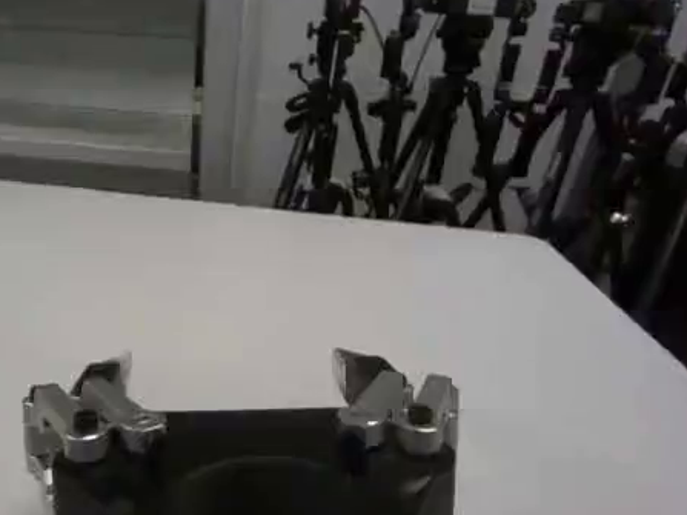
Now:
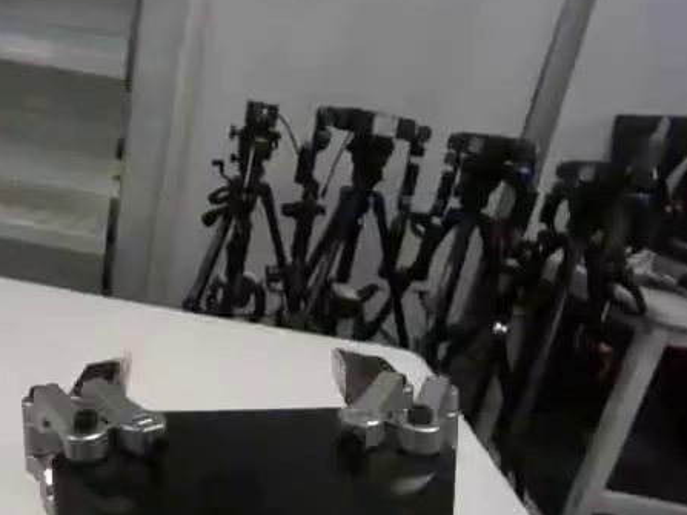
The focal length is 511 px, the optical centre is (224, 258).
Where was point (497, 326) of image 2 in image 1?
[615, 216]
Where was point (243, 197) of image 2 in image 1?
[328, 97]
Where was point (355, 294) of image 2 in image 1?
[448, 195]
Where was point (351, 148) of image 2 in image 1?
[441, 33]
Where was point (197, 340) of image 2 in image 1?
[307, 237]
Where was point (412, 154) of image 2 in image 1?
[512, 34]
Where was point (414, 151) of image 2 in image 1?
[514, 30]
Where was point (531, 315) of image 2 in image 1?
[645, 206]
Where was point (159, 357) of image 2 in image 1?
[272, 254]
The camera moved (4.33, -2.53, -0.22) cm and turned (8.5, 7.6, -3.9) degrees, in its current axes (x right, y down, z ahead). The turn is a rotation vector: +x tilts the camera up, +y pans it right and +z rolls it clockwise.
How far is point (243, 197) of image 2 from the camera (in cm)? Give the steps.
Same point in image 1: (328, 97)
Lens distortion: small
With the camera's turn undone = (328, 97) rotated by (-8.5, -7.6, 3.9) degrees = (264, 184)
Disparity in x = 264 − 243 = 21 px
Pixels from centre = 264 − 224 = 40 px
Depth = (focal length × move right − pixels from centre × move ahead) / disparity = (511 × 4.33 − 40 × (-0.22)) / 21 = (2212.63 − (-8.8)) / 21 = 2221.43 / 21 = 105.8 cm
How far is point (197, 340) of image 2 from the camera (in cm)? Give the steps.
Same point in image 1: (307, 237)
Lens distortion: small
With the camera's turn undone = (307, 237) rotated by (-8.5, -7.6, 3.9) degrees = (237, 316)
Disparity in x = 237 − 197 = 40 px
Pixels from centre = 237 − 224 = 13 px
Depth = (focal length × move right − pixels from centre × move ahead) / disparity = (511 × 4.33 − 13 × (-0.22)) / 40 = (2212.63 − (-2.86)) / 40 = 2215.49 / 40 = 55.4 cm
